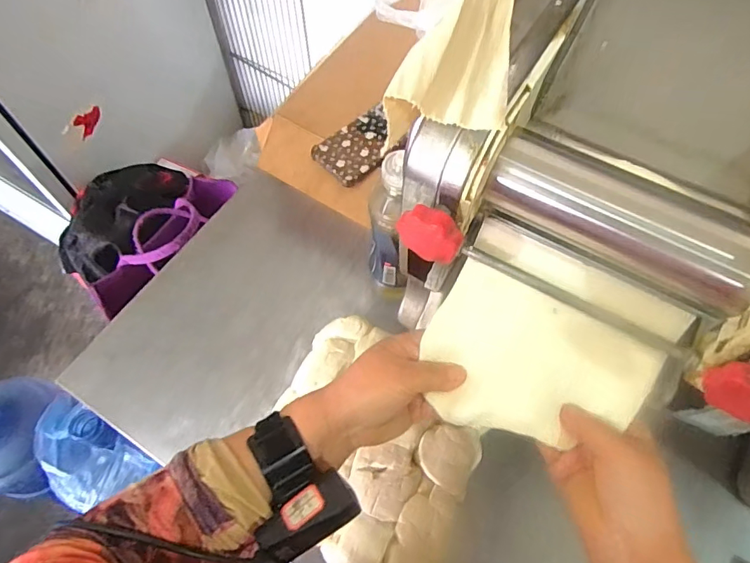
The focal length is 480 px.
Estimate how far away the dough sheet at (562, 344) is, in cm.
37.3
